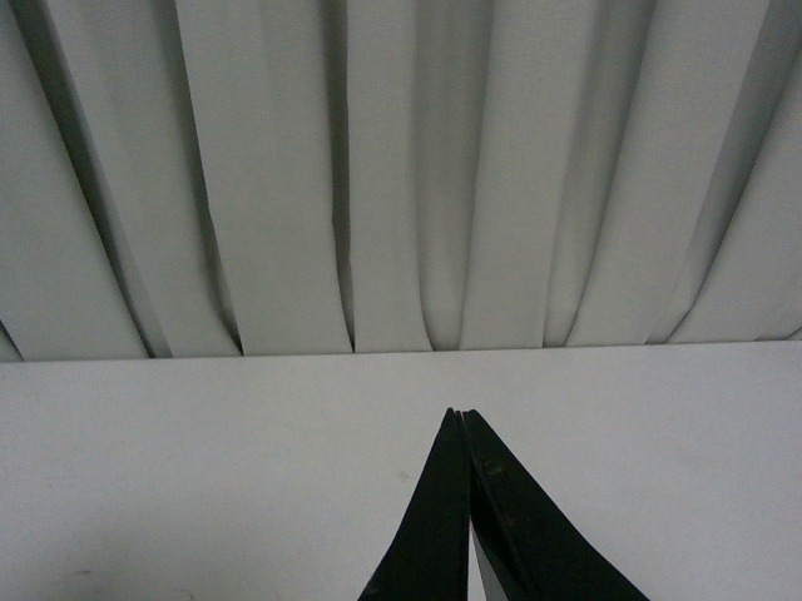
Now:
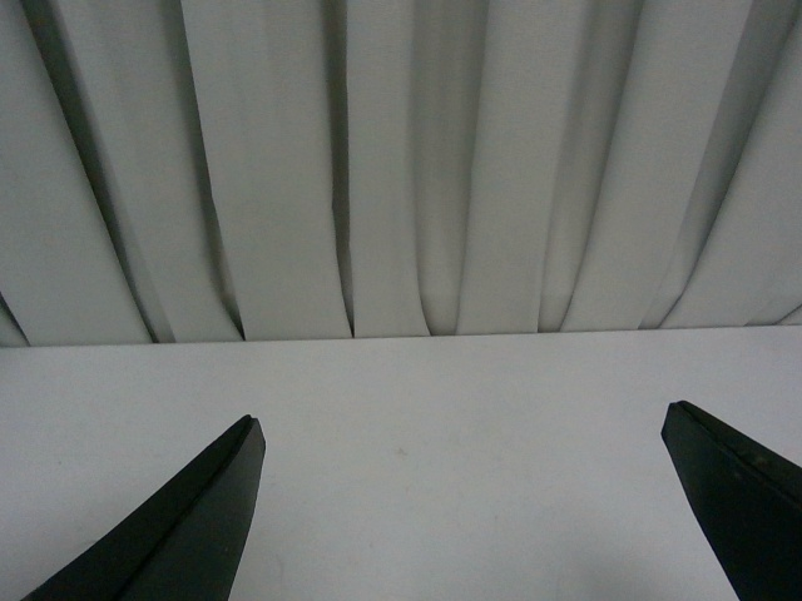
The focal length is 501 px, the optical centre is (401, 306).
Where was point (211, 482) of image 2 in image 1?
on the gripper
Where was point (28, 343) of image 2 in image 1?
[21, 358]
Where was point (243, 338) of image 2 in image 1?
[241, 353]
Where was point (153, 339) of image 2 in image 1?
[149, 355]
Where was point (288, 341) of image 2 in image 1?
[287, 356]
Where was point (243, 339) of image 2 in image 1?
[241, 355]
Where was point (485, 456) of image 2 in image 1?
hidden
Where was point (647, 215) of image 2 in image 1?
[655, 229]
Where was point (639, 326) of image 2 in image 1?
[646, 341]
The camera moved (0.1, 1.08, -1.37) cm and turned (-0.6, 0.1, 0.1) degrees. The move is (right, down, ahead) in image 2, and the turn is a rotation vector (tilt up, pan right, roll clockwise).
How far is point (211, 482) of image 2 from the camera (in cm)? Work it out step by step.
Same point in image 1: it moves with the camera, so can't triangulate
Depth by eye ≈ 7.8 cm
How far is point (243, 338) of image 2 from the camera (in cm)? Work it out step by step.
Same point in image 1: (241, 353)
Lens distortion: small
Without the rotation = (241, 353) rotated by (0.6, -0.1, -0.1) degrees = (240, 348)
Disparity in y = 348 − 338 = 10 px
Pixels from centre = 348 − 306 = 42 px
Depth = (focal length × move down − pixels from centre × move ahead) / disparity = (501 × 1.08 − 42 × (-1.37)) / 10 = (541.08 − (-57.54)) / 10 = 598.62 / 10 = 59.9 cm
